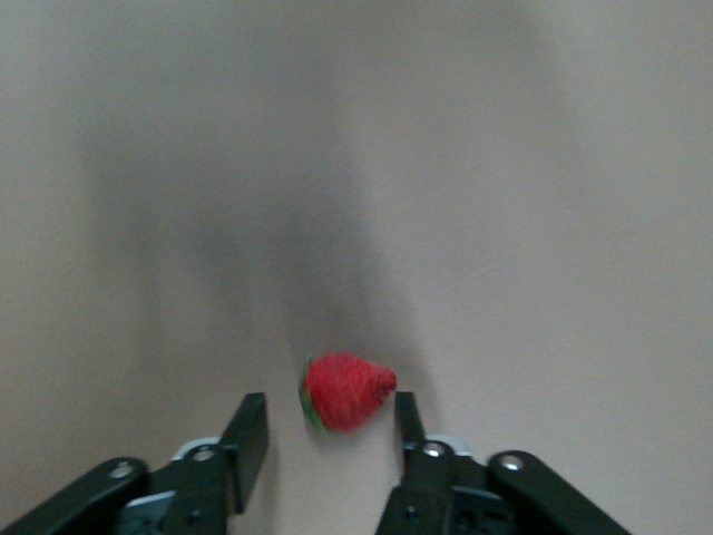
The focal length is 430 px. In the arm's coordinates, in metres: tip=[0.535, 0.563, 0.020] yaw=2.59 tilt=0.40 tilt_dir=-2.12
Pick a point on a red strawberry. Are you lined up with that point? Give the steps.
Red strawberry: at (345, 387)
Going straight down, the gripper lands at: (331, 425)
Offset right in the image ≈ 0.006 m
Offset up in the image ≈ 0.014 m
Image right, in the arm's axes = (cos(yaw), sin(yaw)) = (cos(2.59), sin(2.59)) = (-0.852, 0.524)
Image up, in the arm's axes = (-sin(yaw), cos(yaw)) = (-0.524, -0.852)
Move = offset right * image right + offset up * image up = 0.006 * (-0.852, 0.524) + 0.014 * (-0.524, -0.852) = (-0.012, -0.009) m
Goal = tip + move = (0.535, 0.563) + (-0.012, -0.009) = (0.523, 0.554) m
Distance to move = sqrt((-0.012)^2 + (-0.009)^2) = 0.015 m
Lined up (within 0.02 m)? 0.015 < 0.02, so yes
